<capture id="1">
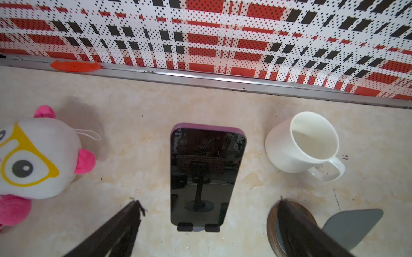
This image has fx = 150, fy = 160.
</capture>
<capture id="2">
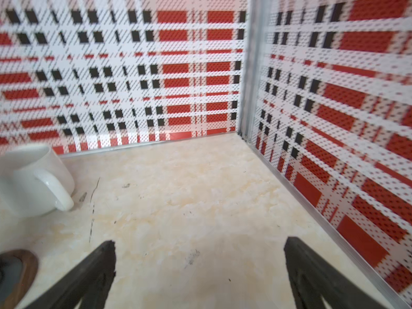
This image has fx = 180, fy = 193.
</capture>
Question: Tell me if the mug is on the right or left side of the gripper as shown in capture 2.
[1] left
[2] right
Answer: [1] left

